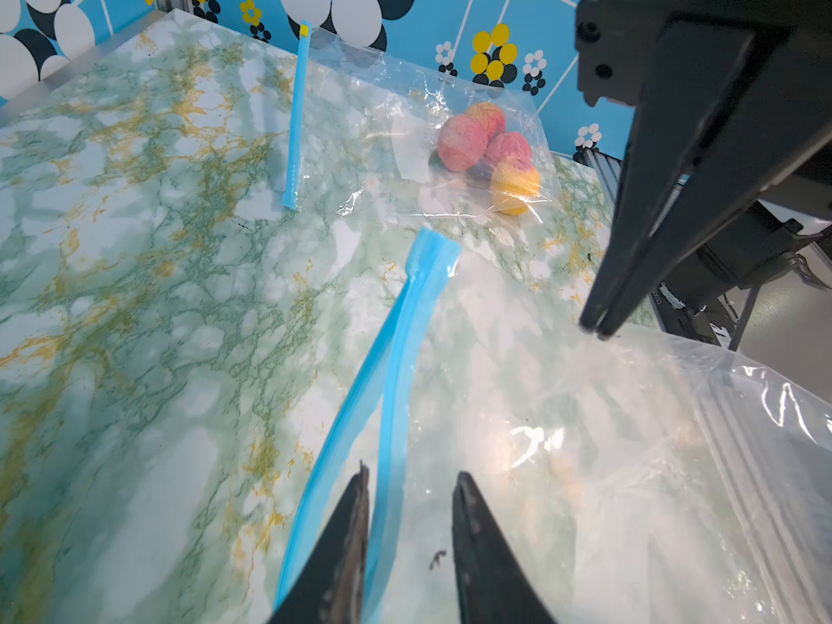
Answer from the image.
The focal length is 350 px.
gripper has to go right for the blue zipper strip @ (289, 200)?
A) Yes B) No
B

What depth would a depth sensor at the camera report for the blue zipper strip @ (289, 200)?
A) 836mm B) 357mm C) 546mm
B

